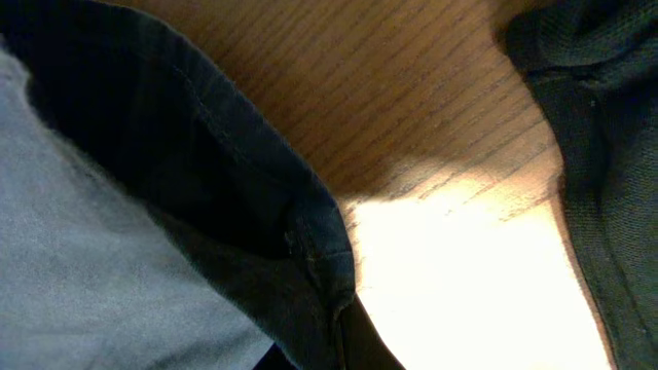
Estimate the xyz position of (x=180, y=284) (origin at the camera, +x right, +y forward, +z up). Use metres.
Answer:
(-0.062, 0.141, -0.043)

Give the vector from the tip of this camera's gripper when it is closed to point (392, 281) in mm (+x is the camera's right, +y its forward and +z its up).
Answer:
(26, 35, -3)

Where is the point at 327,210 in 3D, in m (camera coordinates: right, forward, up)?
(0.001, 0.118, -0.009)

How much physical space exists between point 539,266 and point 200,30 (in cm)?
14.5

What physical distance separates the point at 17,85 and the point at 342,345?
14.9 cm

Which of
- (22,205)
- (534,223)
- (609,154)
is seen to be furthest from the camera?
(22,205)

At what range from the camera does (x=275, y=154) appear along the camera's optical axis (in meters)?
0.119

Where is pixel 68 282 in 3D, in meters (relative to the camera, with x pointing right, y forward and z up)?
(-0.118, 0.151, -0.045)

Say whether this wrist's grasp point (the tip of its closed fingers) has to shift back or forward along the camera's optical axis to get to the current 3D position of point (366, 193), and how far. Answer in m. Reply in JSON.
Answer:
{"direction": "forward", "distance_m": 0.027}

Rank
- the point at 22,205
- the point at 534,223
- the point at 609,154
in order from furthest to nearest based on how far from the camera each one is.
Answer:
the point at 22,205, the point at 534,223, the point at 609,154

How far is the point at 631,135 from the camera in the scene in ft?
0.276

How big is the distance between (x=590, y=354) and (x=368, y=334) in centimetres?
11.0

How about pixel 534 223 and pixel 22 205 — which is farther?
pixel 22 205

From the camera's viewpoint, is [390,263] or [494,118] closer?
[494,118]

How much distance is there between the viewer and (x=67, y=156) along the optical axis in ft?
0.427

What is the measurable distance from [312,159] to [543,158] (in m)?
0.076

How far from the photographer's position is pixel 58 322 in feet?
0.532

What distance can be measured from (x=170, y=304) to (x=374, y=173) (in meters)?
0.107

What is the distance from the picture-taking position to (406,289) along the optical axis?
0.130 metres

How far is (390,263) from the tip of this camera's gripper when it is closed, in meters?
0.042

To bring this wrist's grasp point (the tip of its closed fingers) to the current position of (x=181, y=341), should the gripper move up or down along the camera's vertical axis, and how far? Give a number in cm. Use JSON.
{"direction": "down", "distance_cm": 3.8}

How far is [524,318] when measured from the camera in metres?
0.123

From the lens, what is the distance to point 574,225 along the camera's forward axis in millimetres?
107

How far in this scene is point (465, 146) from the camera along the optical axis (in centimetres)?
11.0

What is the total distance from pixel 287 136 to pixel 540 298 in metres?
0.109

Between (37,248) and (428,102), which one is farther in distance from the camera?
(37,248)

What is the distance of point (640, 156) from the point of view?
84 mm
